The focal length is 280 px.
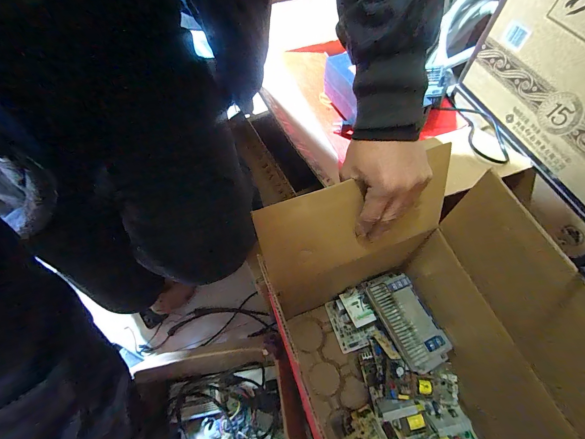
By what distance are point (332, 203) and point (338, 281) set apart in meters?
0.219

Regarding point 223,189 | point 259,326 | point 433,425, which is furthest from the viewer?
point 259,326

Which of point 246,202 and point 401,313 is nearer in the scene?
point 246,202

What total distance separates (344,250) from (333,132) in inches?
10.61

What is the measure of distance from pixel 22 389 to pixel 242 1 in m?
0.378

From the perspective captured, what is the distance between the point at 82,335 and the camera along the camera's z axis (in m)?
0.288

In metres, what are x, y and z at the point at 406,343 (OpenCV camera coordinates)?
(0.197, 0.214, 0.464)

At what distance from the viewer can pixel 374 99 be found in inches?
11.56

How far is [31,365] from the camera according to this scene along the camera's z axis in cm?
24.5

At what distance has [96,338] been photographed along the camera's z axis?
0.300 metres

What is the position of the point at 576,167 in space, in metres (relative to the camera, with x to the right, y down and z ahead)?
(0.417, -0.076, 0.396)

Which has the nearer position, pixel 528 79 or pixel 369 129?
pixel 369 129

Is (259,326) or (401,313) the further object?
(259,326)

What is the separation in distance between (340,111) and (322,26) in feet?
1.671

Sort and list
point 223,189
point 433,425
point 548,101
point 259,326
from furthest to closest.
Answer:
1. point 259,326
2. point 433,425
3. point 548,101
4. point 223,189

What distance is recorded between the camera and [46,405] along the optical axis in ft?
0.780

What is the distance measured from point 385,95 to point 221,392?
0.551 metres

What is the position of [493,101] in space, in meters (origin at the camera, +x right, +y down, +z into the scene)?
(0.363, -0.211, 0.493)

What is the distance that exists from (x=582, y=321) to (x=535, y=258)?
6.6 cm

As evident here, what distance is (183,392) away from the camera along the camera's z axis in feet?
1.589

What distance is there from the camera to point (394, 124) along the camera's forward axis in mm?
301

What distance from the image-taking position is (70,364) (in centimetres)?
26.4

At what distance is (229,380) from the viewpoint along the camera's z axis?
1.698 ft
